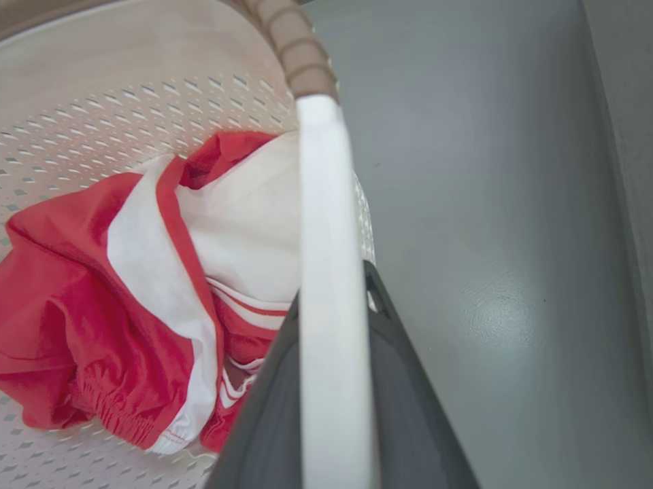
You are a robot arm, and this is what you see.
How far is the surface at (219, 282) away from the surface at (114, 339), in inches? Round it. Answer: 3 in
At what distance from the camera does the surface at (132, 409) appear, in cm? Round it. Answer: 18 cm
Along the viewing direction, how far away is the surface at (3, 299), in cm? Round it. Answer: 19 cm
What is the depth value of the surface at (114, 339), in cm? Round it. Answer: 19 cm
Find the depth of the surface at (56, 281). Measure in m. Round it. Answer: 0.19 m
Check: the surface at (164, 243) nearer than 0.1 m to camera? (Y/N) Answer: N
